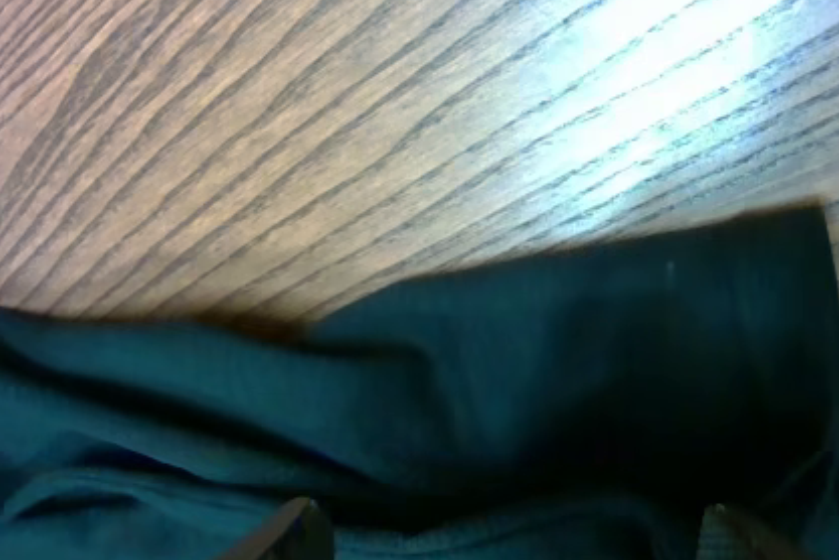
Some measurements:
For the fingertips to be even with the black garment at (516, 415), the arm must advance 8cm.
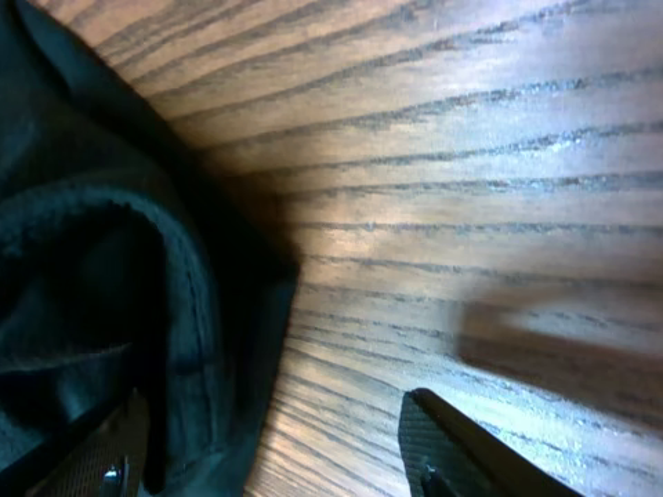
For the fingertips to be even with the black garment at (62, 278), the arm must advance 4cm.
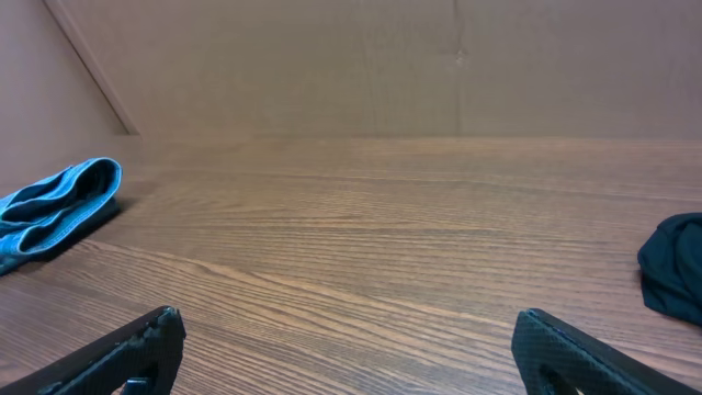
For the fingertips to be even with the black garment at (671, 251), the arm must advance 17cm.
